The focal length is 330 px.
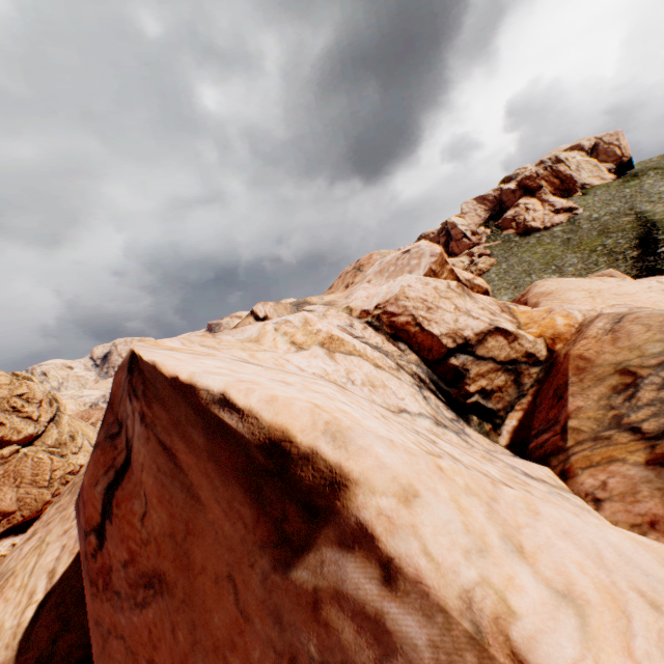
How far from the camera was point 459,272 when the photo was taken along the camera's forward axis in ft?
78.1

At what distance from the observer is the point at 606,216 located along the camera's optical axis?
6419 cm

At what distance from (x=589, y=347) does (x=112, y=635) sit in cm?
1630

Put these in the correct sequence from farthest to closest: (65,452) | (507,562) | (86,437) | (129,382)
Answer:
1. (86,437)
2. (65,452)
3. (129,382)
4. (507,562)

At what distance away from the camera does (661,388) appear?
389 inches

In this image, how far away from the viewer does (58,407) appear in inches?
2184

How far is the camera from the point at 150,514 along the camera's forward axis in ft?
14.3

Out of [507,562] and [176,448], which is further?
[176,448]

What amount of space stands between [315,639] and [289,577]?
49cm

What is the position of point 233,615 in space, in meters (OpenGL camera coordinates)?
(-0.99, -2.87, -3.36)

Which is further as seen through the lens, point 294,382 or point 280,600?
point 294,382

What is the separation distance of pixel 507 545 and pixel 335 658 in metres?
1.74

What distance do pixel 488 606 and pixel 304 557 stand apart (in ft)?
4.85

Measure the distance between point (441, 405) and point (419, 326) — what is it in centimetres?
373

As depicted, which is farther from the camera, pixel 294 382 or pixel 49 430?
pixel 49 430

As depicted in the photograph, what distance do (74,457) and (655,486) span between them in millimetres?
67277

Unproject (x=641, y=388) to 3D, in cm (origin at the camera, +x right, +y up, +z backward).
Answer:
(964, -176, -1034)

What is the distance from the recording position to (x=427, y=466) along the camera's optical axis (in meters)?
3.54

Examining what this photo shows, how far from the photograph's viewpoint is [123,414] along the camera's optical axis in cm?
549

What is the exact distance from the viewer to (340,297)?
24156 millimetres

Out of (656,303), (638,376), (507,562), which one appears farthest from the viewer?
(656,303)

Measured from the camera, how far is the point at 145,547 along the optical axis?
448 cm

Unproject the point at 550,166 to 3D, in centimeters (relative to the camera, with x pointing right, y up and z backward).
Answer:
(4954, 3754, -7531)
